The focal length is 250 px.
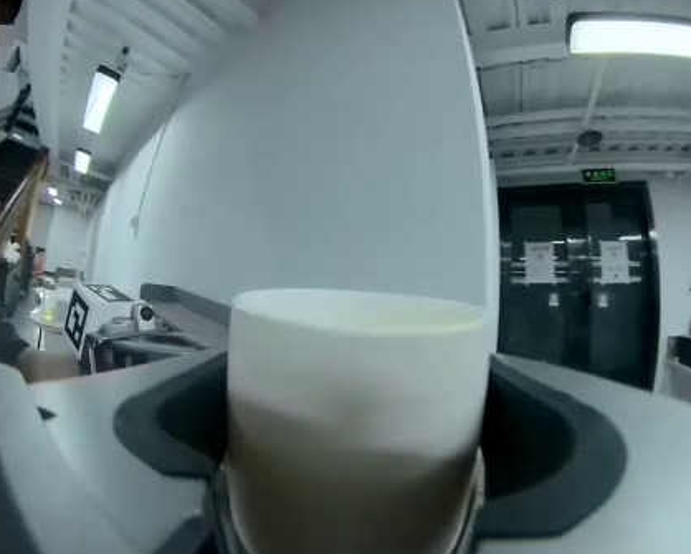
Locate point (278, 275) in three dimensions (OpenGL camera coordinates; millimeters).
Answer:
(-148, 2, -546)

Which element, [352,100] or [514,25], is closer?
[352,100]

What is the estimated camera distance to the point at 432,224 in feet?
1.23

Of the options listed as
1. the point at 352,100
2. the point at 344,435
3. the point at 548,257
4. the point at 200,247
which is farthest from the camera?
the point at 548,257

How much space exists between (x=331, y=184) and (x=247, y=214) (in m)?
0.28

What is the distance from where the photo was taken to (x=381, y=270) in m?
0.42

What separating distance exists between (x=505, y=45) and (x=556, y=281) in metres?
2.46

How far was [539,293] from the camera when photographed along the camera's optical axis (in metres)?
2.40

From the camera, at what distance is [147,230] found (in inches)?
45.04

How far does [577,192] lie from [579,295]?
1.18 metres

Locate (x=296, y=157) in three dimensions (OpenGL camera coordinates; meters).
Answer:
(-0.122, 0.287, -0.556)

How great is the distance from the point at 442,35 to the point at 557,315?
3013mm

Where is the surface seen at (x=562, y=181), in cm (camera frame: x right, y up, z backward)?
(255.3, 102.2, -218.8)

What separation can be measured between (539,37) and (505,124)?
84.4cm

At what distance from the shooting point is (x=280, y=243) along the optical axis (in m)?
0.55

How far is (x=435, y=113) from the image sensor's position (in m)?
0.38

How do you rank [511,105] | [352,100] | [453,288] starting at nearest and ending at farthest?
1. [453,288]
2. [352,100]
3. [511,105]

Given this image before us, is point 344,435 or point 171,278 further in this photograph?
point 171,278

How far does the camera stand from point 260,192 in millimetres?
616

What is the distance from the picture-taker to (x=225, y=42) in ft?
3.47

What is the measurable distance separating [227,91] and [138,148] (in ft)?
5.85

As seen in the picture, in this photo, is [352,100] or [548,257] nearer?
[352,100]

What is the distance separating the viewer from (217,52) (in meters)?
1.09
